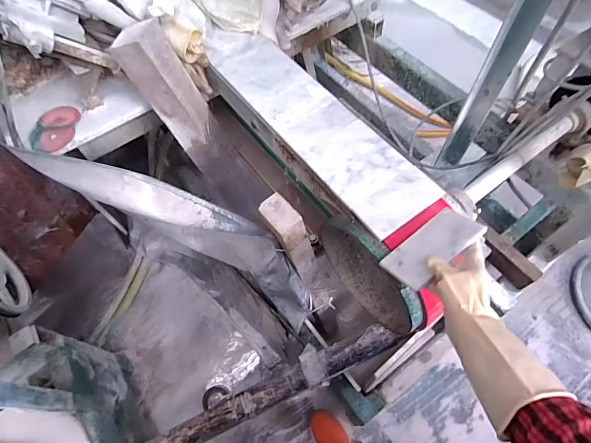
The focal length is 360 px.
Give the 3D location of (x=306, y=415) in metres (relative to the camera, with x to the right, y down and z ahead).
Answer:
(0.036, 0.621, 1.170)

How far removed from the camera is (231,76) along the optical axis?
78.9cm

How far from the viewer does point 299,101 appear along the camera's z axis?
2.446ft

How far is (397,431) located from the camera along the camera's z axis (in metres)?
1.150

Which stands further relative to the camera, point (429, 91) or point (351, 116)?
point (429, 91)

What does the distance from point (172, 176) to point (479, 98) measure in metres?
1.081

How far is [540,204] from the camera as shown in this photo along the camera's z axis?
3.575 feet

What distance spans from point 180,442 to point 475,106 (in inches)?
43.58

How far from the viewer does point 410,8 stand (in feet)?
6.847

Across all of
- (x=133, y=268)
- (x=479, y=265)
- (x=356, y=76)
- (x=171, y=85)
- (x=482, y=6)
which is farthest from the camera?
(x=482, y=6)

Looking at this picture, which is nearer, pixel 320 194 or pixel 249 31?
pixel 320 194

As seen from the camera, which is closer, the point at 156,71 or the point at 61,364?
the point at 156,71

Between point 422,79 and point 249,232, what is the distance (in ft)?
2.782

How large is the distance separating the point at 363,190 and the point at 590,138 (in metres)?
0.674

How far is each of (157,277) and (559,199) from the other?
1380 mm

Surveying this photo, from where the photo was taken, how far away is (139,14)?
72.9 centimetres

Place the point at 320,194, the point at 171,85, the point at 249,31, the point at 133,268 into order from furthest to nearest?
the point at 133,268, the point at 249,31, the point at 171,85, the point at 320,194

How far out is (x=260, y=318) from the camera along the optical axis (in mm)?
1239

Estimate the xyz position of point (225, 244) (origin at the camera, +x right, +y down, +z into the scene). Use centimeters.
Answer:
(-19.0, 6.3, 98.9)

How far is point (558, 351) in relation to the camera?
1.282 metres

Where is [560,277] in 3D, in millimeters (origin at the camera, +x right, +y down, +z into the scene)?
(1018, 214, 1404)

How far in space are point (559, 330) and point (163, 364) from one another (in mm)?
1421

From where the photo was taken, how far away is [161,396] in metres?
1.227
